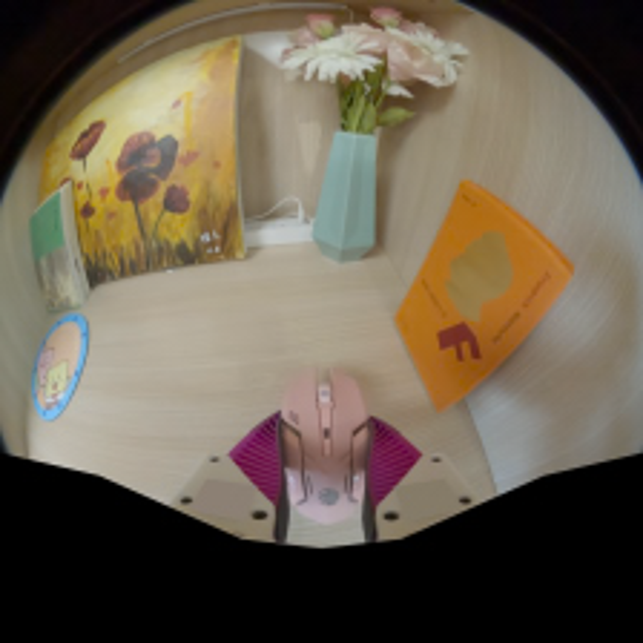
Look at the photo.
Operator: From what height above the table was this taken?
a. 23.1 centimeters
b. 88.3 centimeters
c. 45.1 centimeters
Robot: a
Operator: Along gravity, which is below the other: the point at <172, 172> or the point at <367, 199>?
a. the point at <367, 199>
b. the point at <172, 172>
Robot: a
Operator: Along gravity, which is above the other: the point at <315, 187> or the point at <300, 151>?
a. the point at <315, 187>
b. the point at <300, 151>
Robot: b
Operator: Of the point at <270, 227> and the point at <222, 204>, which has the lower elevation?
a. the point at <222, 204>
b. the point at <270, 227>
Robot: b
